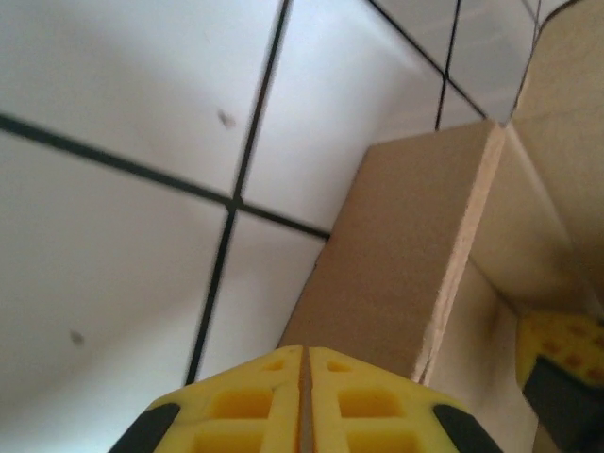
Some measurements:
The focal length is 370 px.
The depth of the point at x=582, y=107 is 11 cm.
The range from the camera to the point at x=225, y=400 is 7 cm.
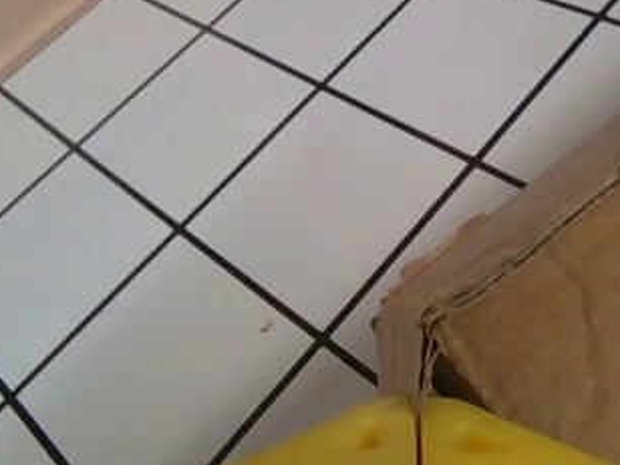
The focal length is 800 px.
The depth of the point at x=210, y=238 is 37 cm.
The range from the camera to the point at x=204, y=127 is 42 cm.
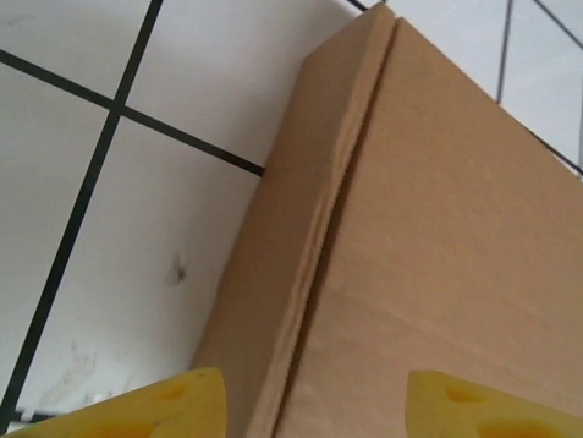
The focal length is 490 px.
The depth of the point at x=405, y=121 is 17 cm.
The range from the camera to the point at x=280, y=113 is 20 cm.
